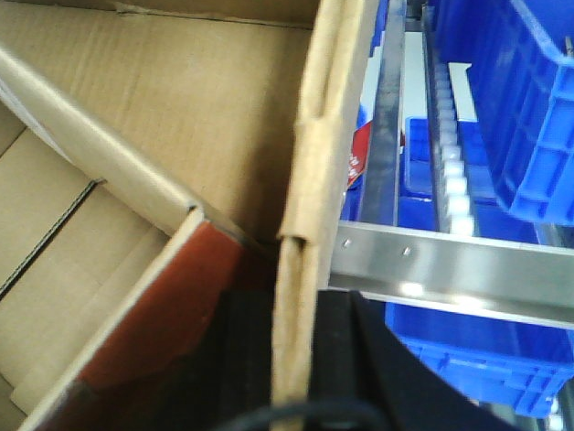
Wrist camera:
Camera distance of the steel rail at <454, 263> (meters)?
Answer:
About 0.448 m
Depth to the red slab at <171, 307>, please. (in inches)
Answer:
About 5.6 in
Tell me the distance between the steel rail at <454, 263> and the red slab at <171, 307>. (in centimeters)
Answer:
About 36.7 cm
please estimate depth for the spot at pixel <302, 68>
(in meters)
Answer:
About 0.315 m
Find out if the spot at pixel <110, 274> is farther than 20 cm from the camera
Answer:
Yes
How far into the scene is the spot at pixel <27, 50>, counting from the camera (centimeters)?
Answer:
About 34.4 cm
